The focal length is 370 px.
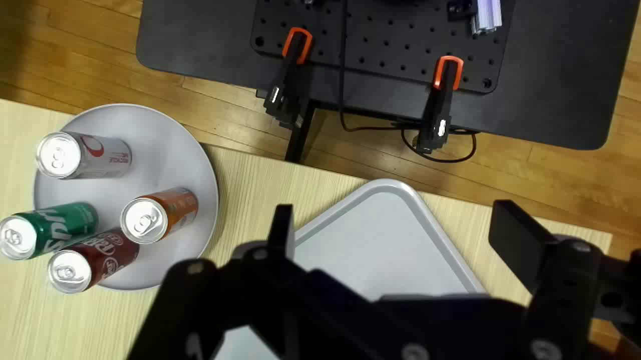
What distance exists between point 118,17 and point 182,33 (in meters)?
1.08

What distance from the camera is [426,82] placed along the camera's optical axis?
462mm

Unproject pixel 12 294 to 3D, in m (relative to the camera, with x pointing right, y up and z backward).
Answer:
(-0.449, -0.165, -0.531)

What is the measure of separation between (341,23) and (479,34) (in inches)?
6.60

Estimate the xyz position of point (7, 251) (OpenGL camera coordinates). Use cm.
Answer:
(-36.0, -8.1, -41.9)

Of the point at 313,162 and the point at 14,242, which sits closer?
the point at 14,242

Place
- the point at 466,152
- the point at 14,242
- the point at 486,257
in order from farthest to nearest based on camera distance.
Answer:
the point at 466,152 > the point at 486,257 > the point at 14,242

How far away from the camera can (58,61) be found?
1.31 meters

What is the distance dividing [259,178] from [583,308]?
0.46 metres

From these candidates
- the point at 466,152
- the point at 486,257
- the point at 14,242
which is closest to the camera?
the point at 14,242

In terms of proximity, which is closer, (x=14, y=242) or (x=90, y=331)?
(x=14, y=242)

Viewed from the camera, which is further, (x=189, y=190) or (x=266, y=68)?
(x=189, y=190)

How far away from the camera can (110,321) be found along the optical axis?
20.98 inches

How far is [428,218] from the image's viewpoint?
19.76 inches

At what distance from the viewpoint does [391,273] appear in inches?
20.59

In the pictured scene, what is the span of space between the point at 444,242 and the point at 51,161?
1.619ft

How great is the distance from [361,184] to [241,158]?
17.2 centimetres

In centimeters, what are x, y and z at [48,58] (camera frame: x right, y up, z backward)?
(-97.9, 43.4, -131.0)

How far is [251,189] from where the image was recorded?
0.52m

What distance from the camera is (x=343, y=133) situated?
4.239 ft

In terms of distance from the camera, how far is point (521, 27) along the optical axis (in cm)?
45.9

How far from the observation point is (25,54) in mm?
1311

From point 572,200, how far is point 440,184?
0.47 meters
